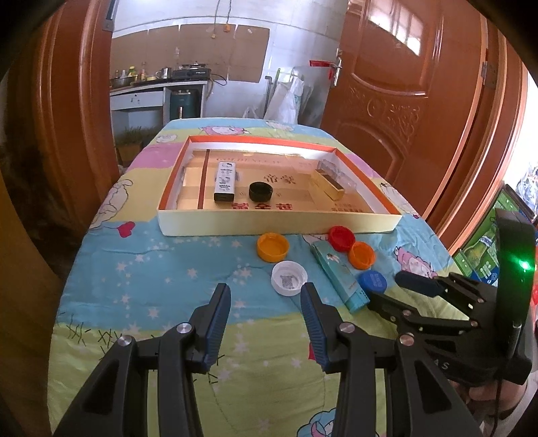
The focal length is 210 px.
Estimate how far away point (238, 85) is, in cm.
164.6
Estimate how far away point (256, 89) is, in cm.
171.4
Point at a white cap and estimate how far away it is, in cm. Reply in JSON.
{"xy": [289, 278], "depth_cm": 17.4}
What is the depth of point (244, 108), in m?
1.807
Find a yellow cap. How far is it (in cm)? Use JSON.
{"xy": [272, 247], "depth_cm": 19.6}
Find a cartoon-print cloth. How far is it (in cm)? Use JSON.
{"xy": [151, 269], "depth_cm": 15.9}
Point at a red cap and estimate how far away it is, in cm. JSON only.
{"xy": [341, 238], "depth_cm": 21.9}
